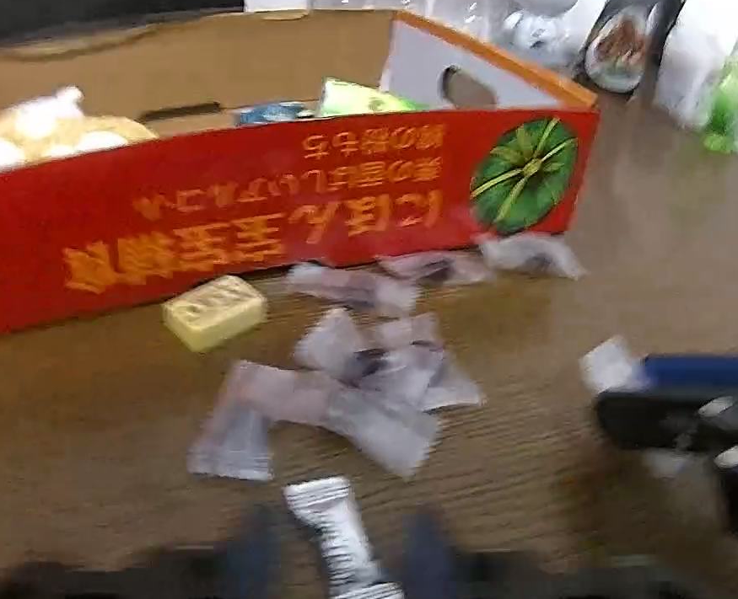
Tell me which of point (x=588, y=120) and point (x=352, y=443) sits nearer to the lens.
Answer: point (x=352, y=443)
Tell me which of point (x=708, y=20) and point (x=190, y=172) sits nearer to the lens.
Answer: point (x=190, y=172)
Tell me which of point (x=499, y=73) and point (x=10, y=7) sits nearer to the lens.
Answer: point (x=499, y=73)
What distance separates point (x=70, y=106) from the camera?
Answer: Somewhere near 31.3 centimetres.
